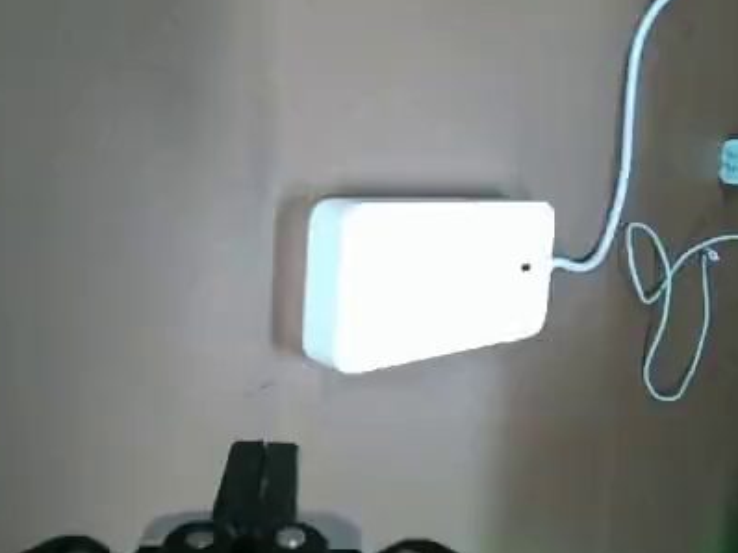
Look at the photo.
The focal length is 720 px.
Give me the depth of the power strip at [431, 281].
(A) 395 millimeters
(B) 655 millimeters
(C) 238 millimeters
Answer:
(A) 395 millimeters
How far does the camera sit from the spot at [614, 4]?
(A) 235 millimeters
(B) 156 millimeters
(C) 356 millimeters
(D) 539 millimeters
Answer:
(D) 539 millimeters
What's the camera's distance to the spot at [386, 416]?
(A) 663 millimeters
(B) 429 millimeters
Answer:
(B) 429 millimeters
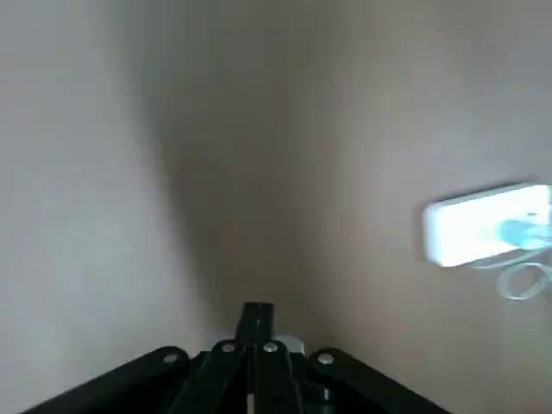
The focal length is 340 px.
Give me the depth of the strip at [487, 222].
(A) 455 millimeters
(B) 796 millimeters
Answer:
(A) 455 millimeters
How far does the camera sit from the spot at [70, 235]?
(A) 545 millimeters
(B) 366 millimeters
Answer:
(B) 366 millimeters
What's the camera's distance to the spot at [385, 398]?
(A) 21 millimeters
(B) 84 millimeters
(C) 167 millimeters
(D) 42 millimeters
Answer:
(B) 84 millimeters
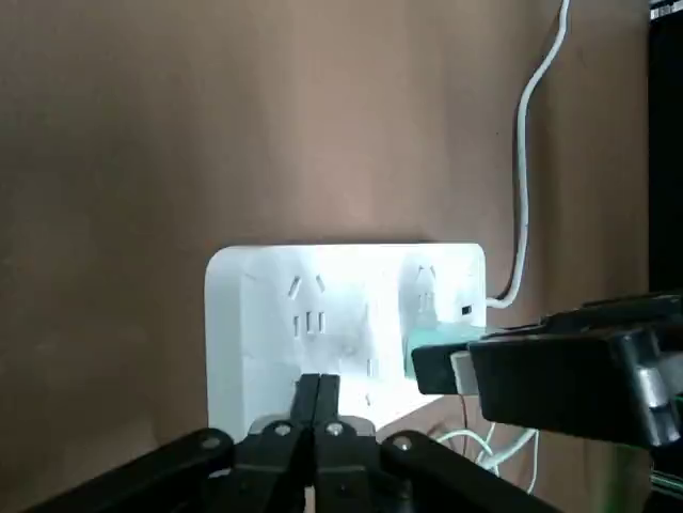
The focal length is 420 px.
Give me the depth of the spot at [408, 402].
(A) 1198 millimeters
(B) 206 millimeters
(C) 666 millimeters
(D) 370 millimeters
Answer:
(B) 206 millimeters
How far does the camera sit from the spot at [549, 157]?
(A) 223 millimeters
(B) 451 millimeters
Answer:
(B) 451 millimeters
What's the camera's distance to the power strip at [256, 311]?
(A) 320 millimeters
(B) 215 millimeters
(C) 145 millimeters
Answer:
(C) 145 millimeters
